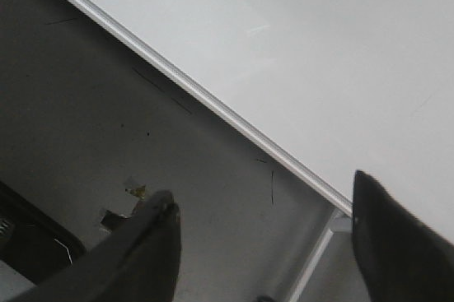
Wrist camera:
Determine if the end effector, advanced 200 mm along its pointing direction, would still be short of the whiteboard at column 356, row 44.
Yes.
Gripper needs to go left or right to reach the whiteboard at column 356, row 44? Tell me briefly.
Measured against the claw, the whiteboard at column 356, row 44 lies right.
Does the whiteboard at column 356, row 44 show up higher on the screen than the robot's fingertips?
Yes.
